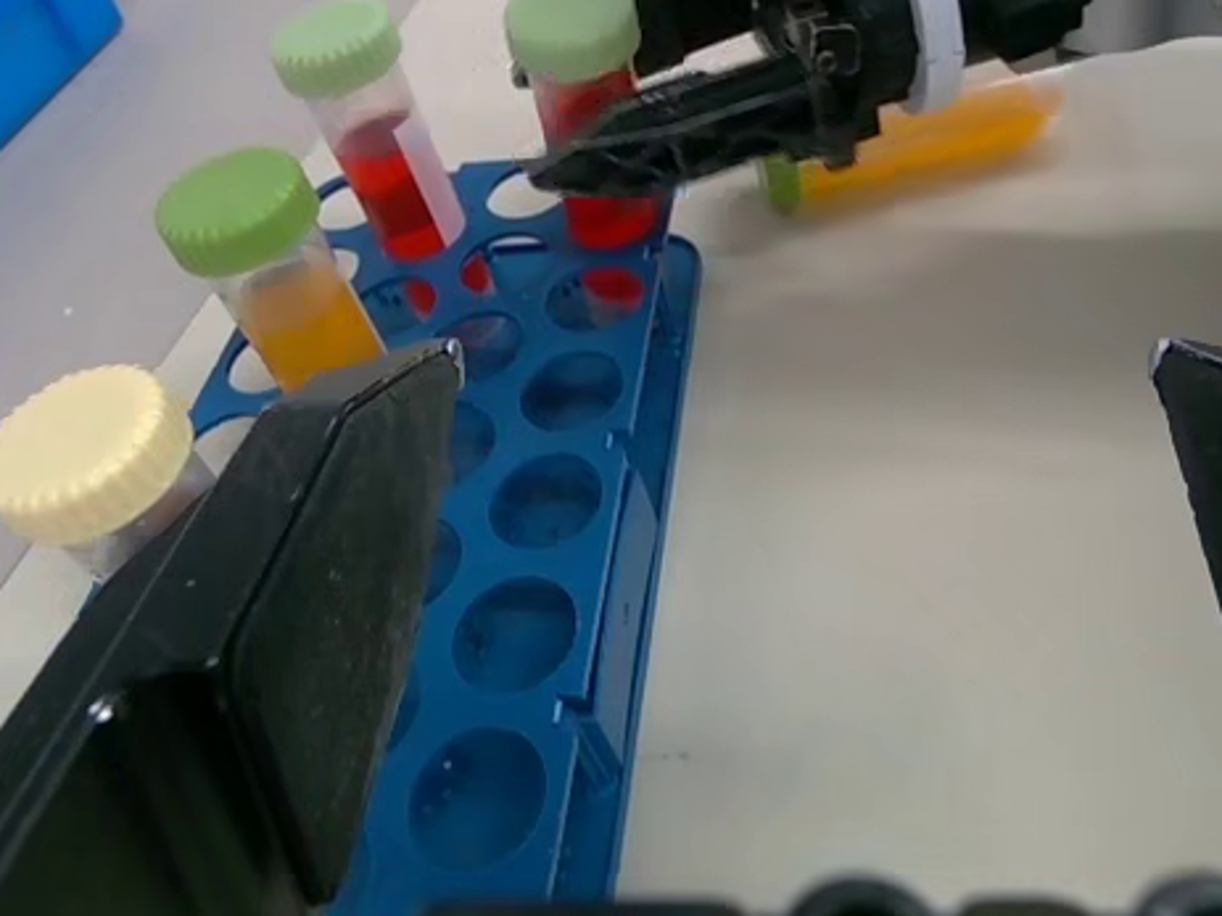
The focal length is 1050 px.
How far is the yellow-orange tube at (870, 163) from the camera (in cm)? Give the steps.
Physical span ≈ 11.0 cm
Edges: (767, 195), (1057, 107)
Span in the image = √((1057 - 767)² + (195 - 107)²) = 303 px
Depth = focal length · physical span / span in the image = 1050 · 11.0 / 303 = 38.1 cm
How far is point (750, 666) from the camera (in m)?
0.250
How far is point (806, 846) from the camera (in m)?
0.220
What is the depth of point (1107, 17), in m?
0.281
